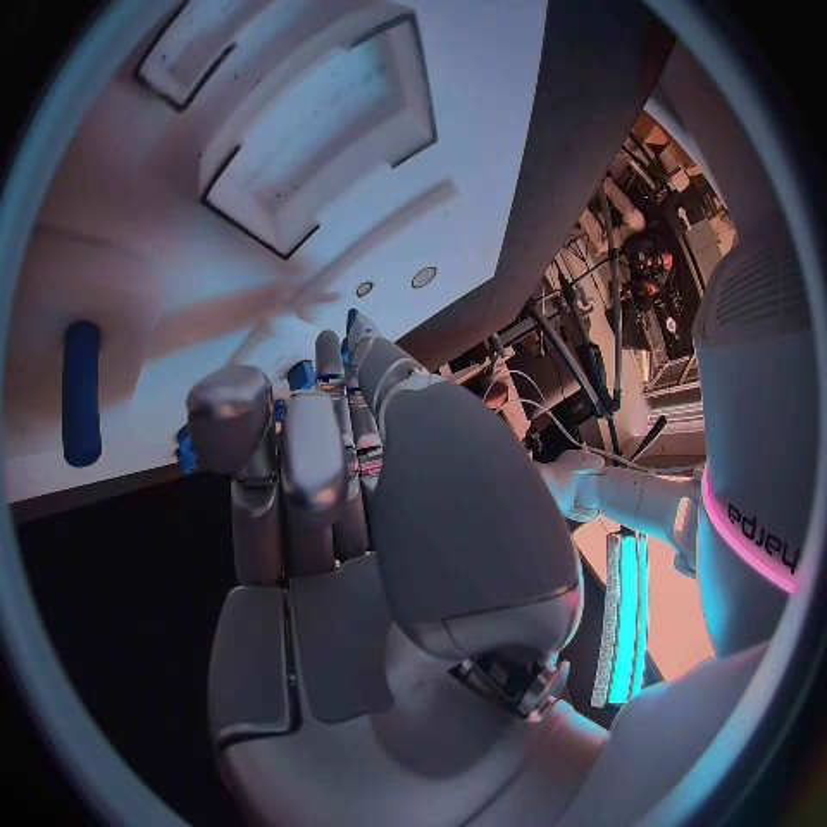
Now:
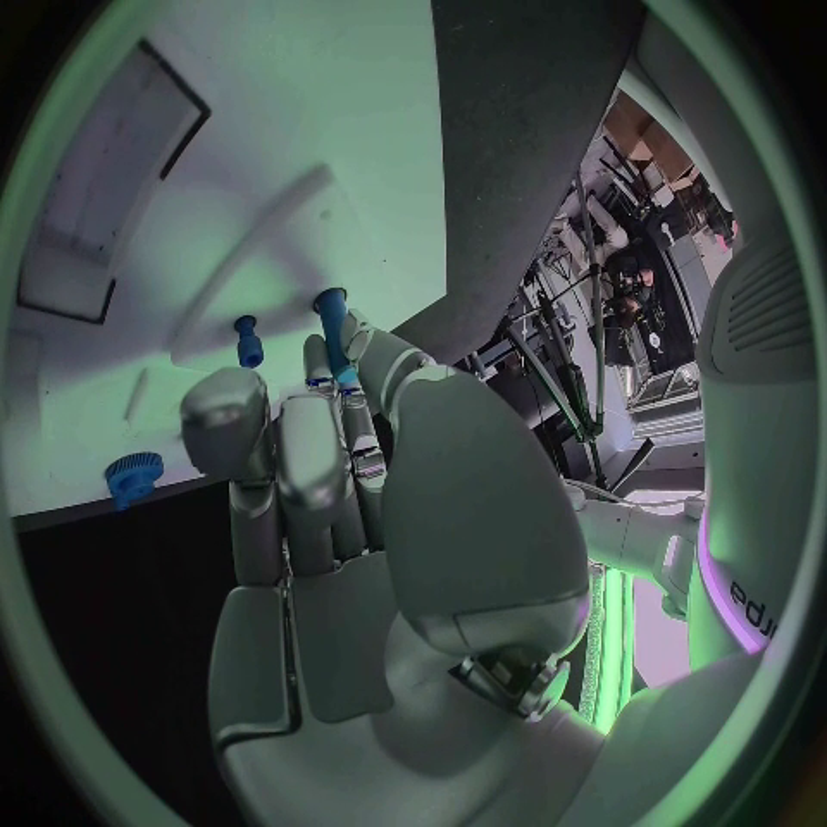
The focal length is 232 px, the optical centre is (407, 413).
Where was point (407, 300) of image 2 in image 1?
[466, 280]
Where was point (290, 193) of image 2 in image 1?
[426, 194]
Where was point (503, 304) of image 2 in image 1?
[532, 285]
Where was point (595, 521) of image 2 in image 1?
[614, 484]
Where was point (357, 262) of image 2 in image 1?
[446, 248]
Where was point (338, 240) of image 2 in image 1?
[442, 231]
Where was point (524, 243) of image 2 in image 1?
[556, 234]
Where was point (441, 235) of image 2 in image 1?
[502, 230]
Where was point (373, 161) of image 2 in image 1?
[477, 179]
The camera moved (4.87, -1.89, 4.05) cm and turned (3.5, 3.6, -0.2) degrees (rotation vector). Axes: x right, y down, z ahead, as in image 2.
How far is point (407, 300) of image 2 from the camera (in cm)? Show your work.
Match in image 1: (466, 280)
Lens distortion: too large to triangulate
Estimated depth ~ 19.6 cm
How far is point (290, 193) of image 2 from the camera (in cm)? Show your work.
Match in image 1: (426, 194)
Lens distortion: too large to triangulate
Estimated depth ~ 6.7 cm
